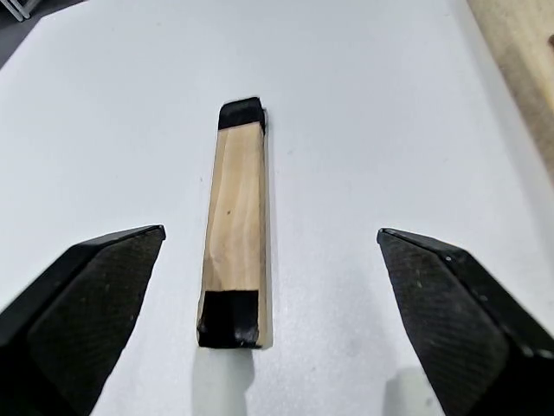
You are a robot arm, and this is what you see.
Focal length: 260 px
Query: Need depth of pixel (290, 341) from the camera. A rough figure will do. Write numbers in words.
Result: one hundred eight millimetres
Query: Need depth of pixel (409, 286) from the camera. A rough figure will do. Write numbers in words.
Result: seventy-eight millimetres
Query: Need depth of pixel (175, 390) from the camera. A rough figure will do. Write numbers in words.
Result: one hundred nine millimetres
Query: Need depth of pixel (280, 204) from the camera. A rough figure will do. Write numbers in words.
Result: one hundred thirty-nine millimetres
Query: Need depth of pixel (471, 111) from the camera. A rough figure will do. Write numbers in words.
Result: one hundred thirty-seven millimetres
Query: Need depth of pixel (340, 89) from the camera. A rough figure will do. Write numbers in words.
Result: one hundred sixty-four millimetres
Query: What's the camera depth reading for pixel (298, 155)? A rough figure will do. Write numbers in words.
Result: one hundred forty-eight millimetres
